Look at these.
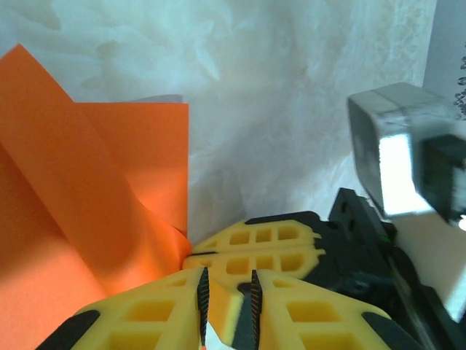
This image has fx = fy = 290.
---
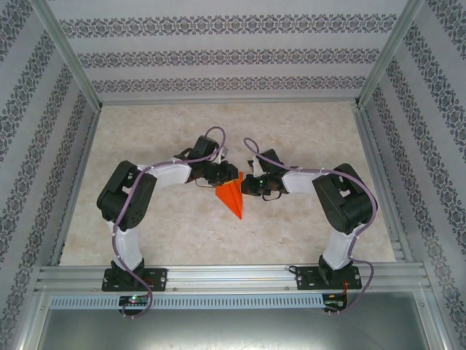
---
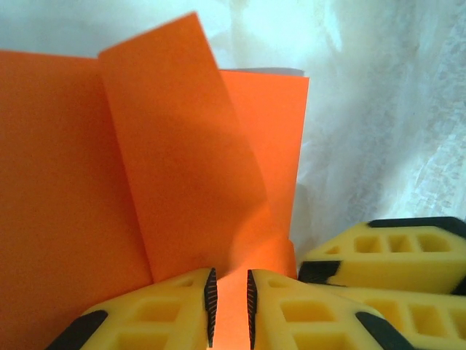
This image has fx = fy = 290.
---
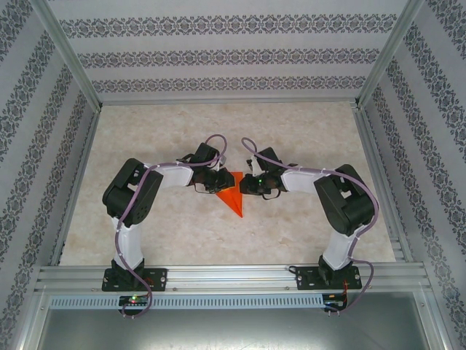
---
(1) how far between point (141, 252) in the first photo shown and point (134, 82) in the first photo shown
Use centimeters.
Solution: 6.7 cm.
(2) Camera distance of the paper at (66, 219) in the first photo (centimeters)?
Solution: 9.4 cm.
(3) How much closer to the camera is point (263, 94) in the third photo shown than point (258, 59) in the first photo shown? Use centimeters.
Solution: 7.1 cm.
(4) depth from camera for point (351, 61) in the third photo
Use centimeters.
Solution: 11.8 cm.
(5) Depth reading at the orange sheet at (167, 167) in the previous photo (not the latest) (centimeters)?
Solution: 7.0 cm.
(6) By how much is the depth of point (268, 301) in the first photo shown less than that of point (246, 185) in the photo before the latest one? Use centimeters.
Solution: 2.1 cm.
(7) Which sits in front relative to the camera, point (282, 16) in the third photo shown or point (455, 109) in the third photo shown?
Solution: Point (282, 16) in the third photo shown.
